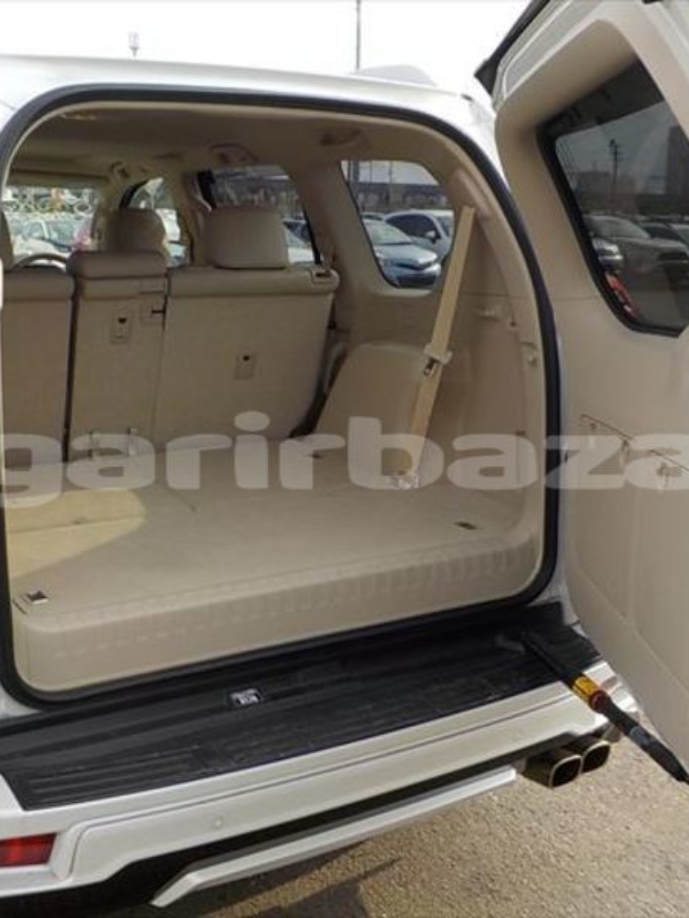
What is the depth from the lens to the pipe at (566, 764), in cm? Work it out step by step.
Edges: (522, 776), (612, 742)
Real size across the view ~ 21.1 cm
Size in pixels = sqrt((612 - 522)**2 + (776 - 742)**2) = 96 px
Focal length ~ 1060 px
Depth = focal length * real size / size in pixels = 1060 * 21.1 / 96 = 233.0 cm
